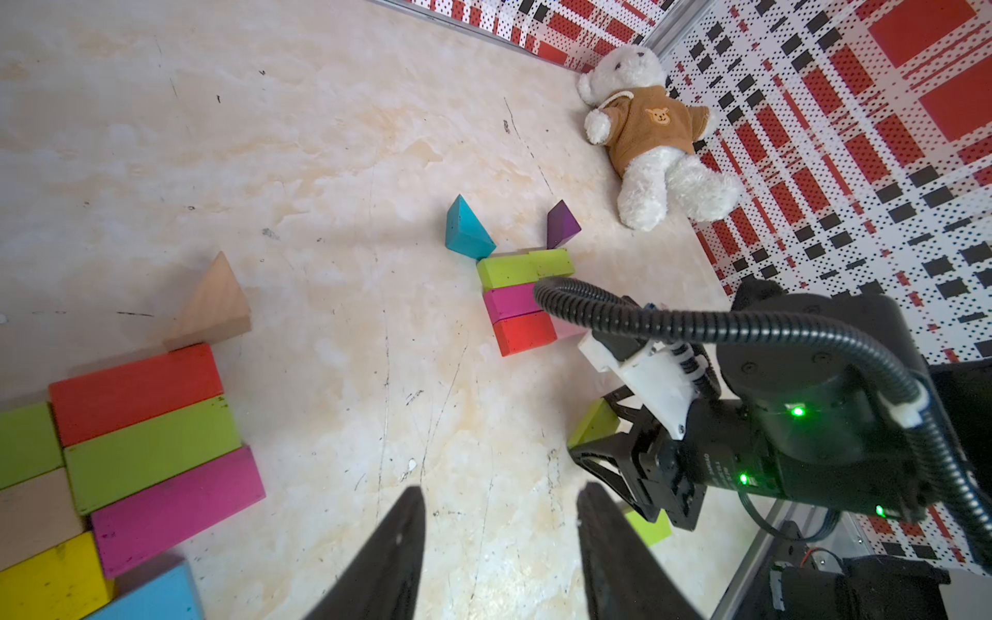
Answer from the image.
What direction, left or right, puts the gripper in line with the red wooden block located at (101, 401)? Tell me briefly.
Looks like left.
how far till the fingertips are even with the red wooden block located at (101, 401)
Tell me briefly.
About 6.9cm.
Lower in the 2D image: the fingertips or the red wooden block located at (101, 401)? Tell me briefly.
The fingertips are lower in the 2D image.
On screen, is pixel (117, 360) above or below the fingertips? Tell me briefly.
Pixel (117, 360) appears above the fingertips in the photo.
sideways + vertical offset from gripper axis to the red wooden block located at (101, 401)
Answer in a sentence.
You'd move 19.4cm left and 2.6cm down.
